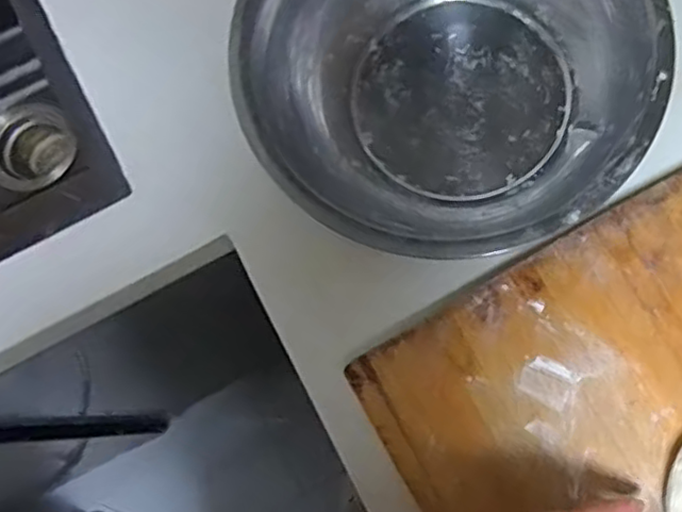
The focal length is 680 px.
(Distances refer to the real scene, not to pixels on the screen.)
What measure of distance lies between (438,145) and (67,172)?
495mm

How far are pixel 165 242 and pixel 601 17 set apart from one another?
53.2 centimetres

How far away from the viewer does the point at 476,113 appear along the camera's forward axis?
580mm

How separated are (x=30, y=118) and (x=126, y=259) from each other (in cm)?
24.1

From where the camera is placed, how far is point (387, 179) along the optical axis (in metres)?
0.581

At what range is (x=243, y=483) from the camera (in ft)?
5.063

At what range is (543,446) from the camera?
488 millimetres

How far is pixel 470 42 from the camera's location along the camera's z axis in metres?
0.593

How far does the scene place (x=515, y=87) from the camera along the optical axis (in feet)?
1.887

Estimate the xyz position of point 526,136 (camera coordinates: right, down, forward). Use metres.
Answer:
(0.159, -0.102, 0.563)

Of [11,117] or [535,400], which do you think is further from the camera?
[11,117]

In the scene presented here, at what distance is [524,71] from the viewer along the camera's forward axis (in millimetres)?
575

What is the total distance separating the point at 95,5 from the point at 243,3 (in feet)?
0.681

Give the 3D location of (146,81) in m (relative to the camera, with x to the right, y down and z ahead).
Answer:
(-0.180, -0.173, 0.754)

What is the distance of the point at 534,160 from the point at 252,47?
0.235 m

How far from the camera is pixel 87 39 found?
705mm

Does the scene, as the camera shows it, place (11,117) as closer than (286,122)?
No

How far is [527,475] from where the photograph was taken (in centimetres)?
48.4

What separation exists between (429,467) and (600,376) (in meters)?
0.146

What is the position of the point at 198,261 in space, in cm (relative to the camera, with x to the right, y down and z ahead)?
(-11.3, 0.5, 64.2)
